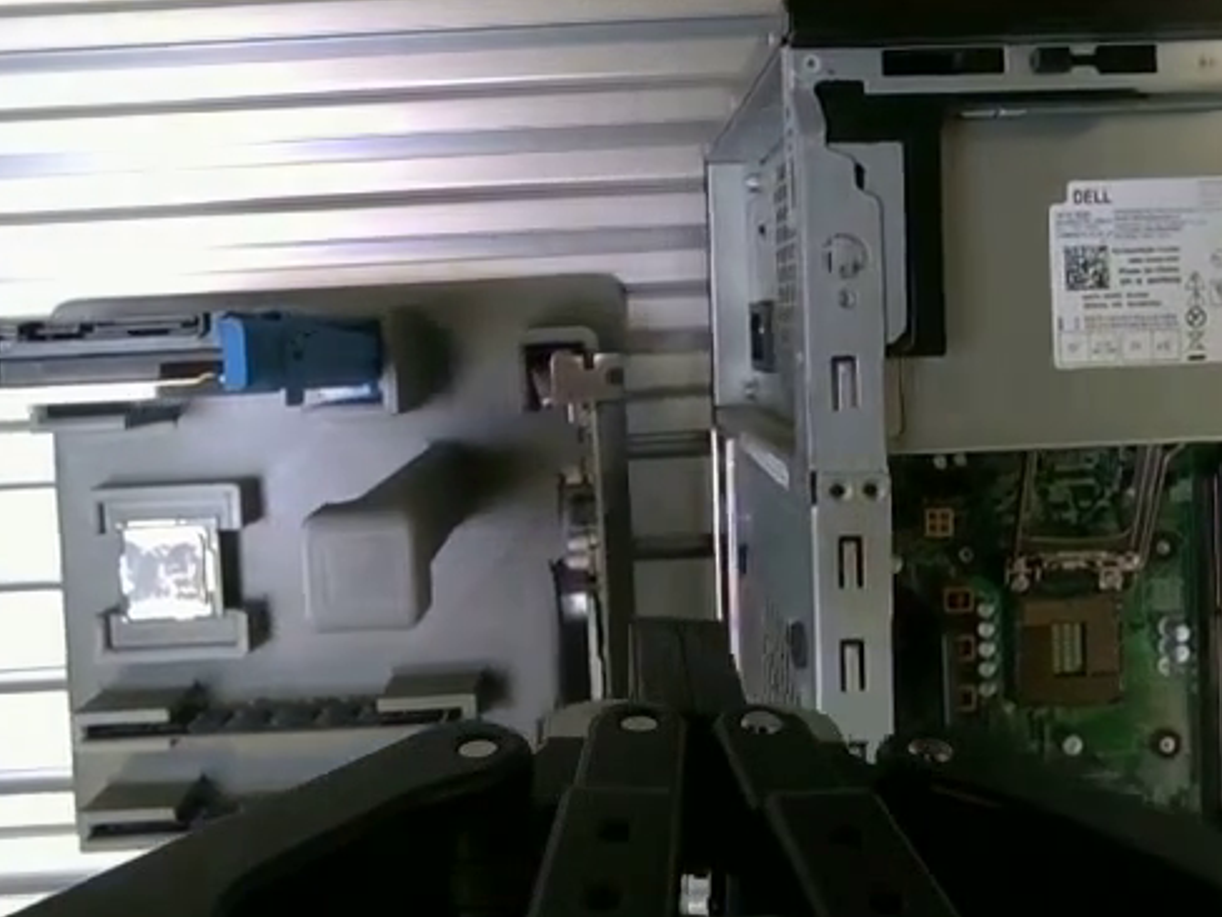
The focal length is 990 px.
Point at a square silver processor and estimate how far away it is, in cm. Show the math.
Pixel: (171, 582)
Edge pixels: (121, 569), (221, 569)
Size in the image = 221 - 121 = 100 px
Physical size ≈ 3.6 cm
Distance from the camera = focal length * physical size / size in the image = 990 * 3.6 / 100 = 35.6 cm
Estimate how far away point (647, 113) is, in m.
0.377
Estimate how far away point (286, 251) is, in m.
0.377
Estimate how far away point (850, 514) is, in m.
0.209
